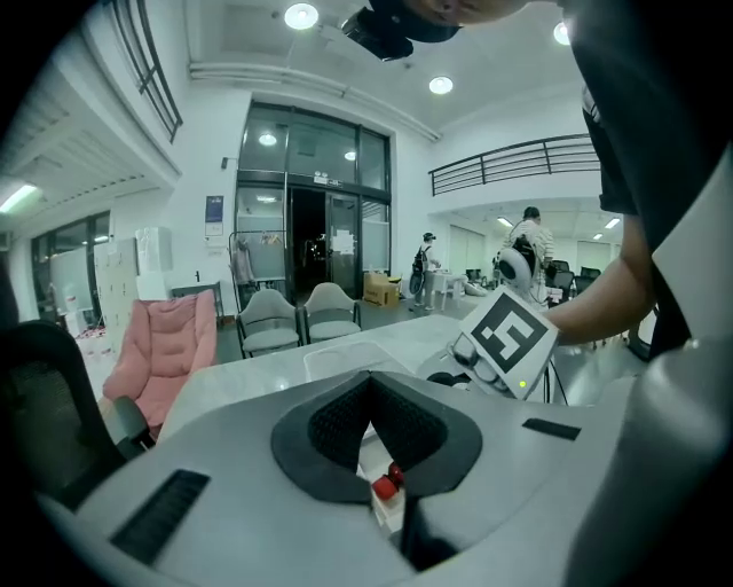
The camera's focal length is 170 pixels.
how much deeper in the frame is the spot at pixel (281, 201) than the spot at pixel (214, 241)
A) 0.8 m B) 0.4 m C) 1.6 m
A
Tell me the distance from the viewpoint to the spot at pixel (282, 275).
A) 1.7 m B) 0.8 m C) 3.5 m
C
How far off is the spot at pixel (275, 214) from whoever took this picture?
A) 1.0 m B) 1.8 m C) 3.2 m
C
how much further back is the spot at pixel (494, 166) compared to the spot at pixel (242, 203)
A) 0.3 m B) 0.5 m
B
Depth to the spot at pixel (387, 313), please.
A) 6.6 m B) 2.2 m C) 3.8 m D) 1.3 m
C
